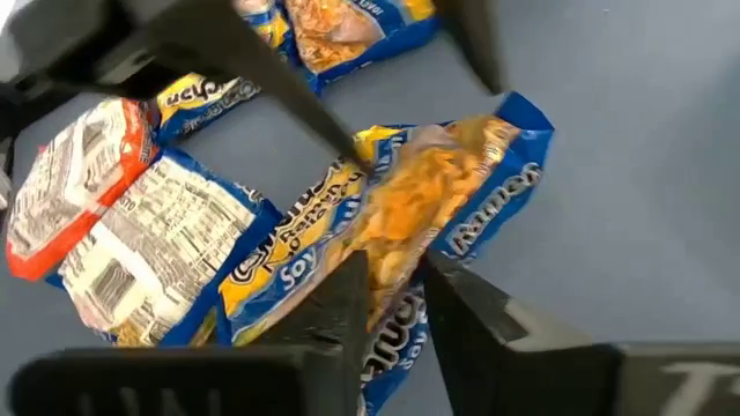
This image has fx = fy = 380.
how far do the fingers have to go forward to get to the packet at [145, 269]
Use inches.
2.9

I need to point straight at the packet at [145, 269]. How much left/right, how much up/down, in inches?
5.0 left / 1.7 down

